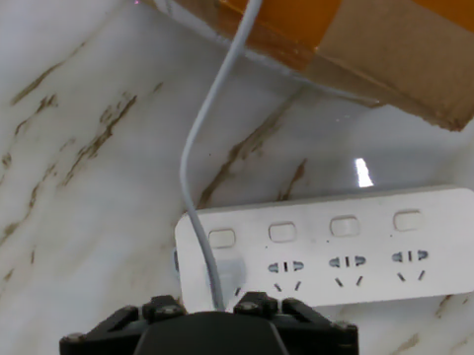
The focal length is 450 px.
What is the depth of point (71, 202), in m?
0.346
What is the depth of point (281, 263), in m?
0.315
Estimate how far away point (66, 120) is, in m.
0.340
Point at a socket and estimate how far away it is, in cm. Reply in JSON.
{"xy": [397, 251], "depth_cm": 31.1}
